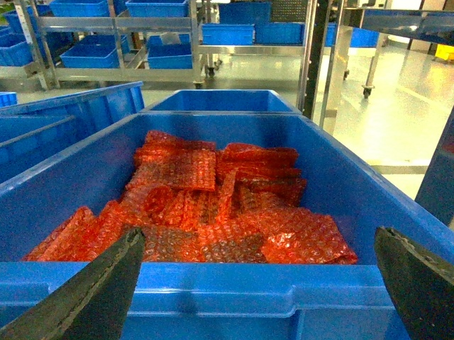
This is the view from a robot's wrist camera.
Query: Left or right of the claw is the red bags seen at (206,213)?
Result: left
Query: Depth of the red bags seen at (206,213) from the viewer? (Unit: inches)
Result: 15.3 inches
